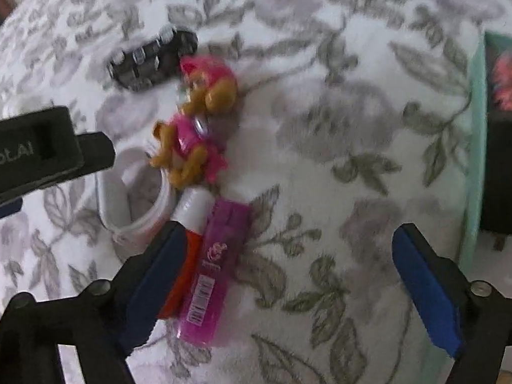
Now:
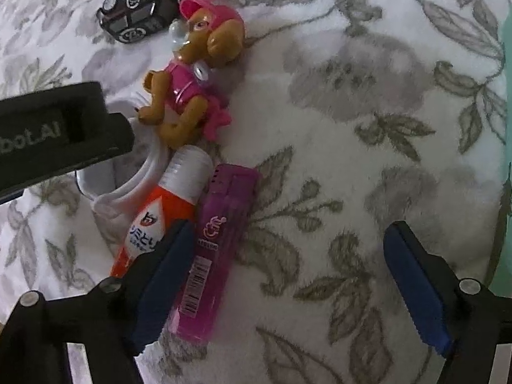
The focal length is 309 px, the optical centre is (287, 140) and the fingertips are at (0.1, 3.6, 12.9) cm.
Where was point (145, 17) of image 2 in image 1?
[151, 71]
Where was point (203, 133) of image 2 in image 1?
[205, 176]
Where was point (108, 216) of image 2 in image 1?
[127, 246]
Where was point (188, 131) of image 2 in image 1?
[192, 175]
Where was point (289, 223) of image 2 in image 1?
[277, 248]
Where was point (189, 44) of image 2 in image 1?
[190, 102]
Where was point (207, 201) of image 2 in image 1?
[209, 230]
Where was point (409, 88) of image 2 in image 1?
[380, 129]
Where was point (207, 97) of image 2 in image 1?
[207, 146]
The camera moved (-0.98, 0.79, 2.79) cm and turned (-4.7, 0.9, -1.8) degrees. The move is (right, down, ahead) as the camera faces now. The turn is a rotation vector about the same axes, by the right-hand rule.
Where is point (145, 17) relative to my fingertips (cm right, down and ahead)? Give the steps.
In image 1: (151, 71)
Lens distortion: too large to triangulate
Estimated depth ≈ 16.8 cm
Right of the camera ≈ -8.9 cm
Down from the camera ≈ -7.7 cm
Offset = (right, down, depth) - fingertips = (-8.9, -7.7, 16.8) - (0.1, 3.6, 12.9) = (-9.0, -11.3, 3.9) cm
Would the fingertips close on that exact spot? no
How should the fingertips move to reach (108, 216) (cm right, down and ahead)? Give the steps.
In image 1: (127, 246)
Lens distortion: too large to triangulate
Estimated depth ≈ 12.4 cm
Right of the camera ≈ -8.4 cm
Down from the camera ≈ 3.6 cm
Offset = (right, down, depth) - fingertips = (-8.4, 3.6, 12.4) - (0.1, 3.6, 12.9) = (-8.5, 0.0, -0.5) cm
Would the fingertips close on that exact spot? no
